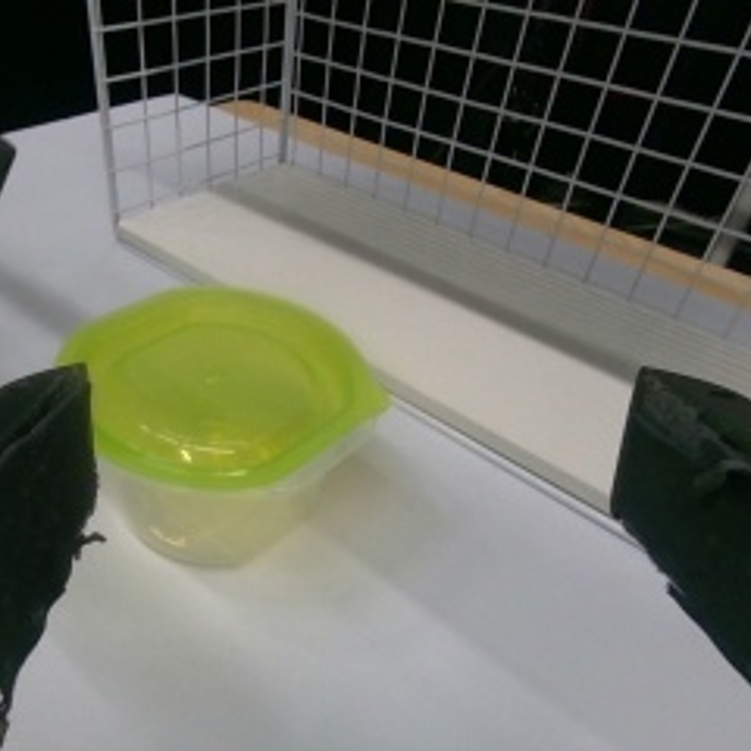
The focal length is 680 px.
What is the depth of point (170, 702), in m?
0.205
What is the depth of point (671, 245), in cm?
44.1
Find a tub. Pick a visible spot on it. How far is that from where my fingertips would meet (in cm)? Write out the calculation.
Where the fingertips would meet: pixel (340, 414), depth ≈ 11.2 cm
Tub: pixel (220, 408), depth ≈ 22.4 cm
Ahead = object depth - fingertip depth = 22.4 - 11.2 = 11.2 cm
Right of the fingertips ≈ -3.0 cm
Down from the fingertips ≈ 0.4 cm
Distance = √(ahead² + right² + down²) = √(11.2² + (-3.0)² + 0.4²) = 11.6 cm
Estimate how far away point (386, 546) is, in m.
0.256
